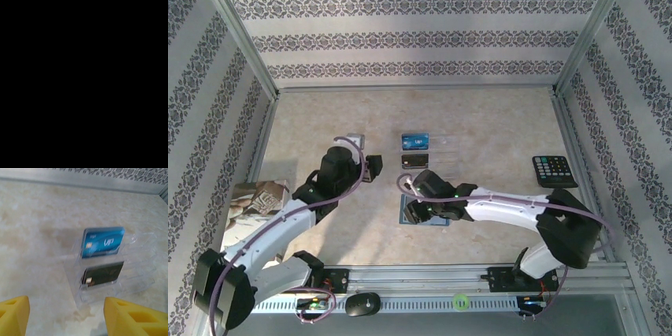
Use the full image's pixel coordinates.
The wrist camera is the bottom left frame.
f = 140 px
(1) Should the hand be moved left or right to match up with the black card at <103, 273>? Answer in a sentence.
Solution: Horizontally, the black card at <103, 273> is offset from the gripper to the right.
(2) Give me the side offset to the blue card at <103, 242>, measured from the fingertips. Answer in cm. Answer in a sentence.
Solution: To be in line with the blue card at <103, 242>, the fingertips should slide 6.7 cm to the right.
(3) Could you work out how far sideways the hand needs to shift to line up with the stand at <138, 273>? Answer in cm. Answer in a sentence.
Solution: The left-right offset of the stand at <138, 273> with respect to the end effector is 19.1 cm to the right.
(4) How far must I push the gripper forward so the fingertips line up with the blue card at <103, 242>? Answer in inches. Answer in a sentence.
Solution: The forward distance from the fingertips along the gripper's pointing direction to the blue card at <103, 242> is 6.7 in.
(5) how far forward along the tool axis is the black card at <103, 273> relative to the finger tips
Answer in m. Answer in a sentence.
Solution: The along-axis distance from the fingertips to the black card at <103, 273> works out to 0.148 m.
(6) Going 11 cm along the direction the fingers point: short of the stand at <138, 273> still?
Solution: Yep.
